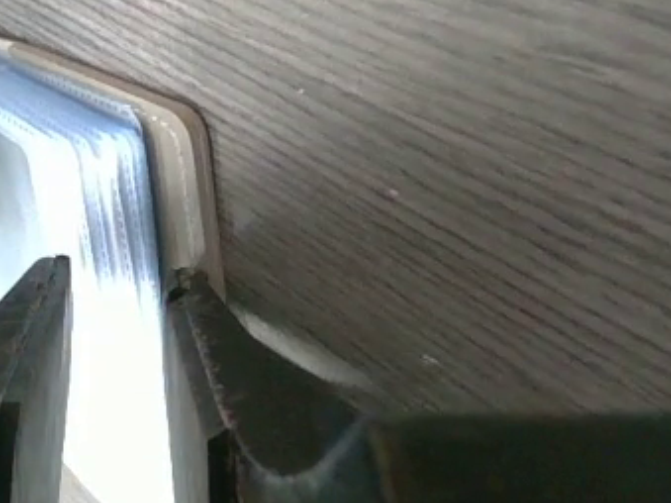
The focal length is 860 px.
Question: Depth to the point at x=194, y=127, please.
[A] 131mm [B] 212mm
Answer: [A] 131mm

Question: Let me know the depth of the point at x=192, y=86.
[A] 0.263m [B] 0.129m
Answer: [B] 0.129m

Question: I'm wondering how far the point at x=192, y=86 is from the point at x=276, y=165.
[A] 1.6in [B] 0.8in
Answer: [B] 0.8in

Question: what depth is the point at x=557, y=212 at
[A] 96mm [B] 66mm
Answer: [A] 96mm

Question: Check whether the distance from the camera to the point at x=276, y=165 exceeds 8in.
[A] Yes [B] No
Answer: [B] No

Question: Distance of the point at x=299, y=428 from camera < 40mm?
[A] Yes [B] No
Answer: [B] No

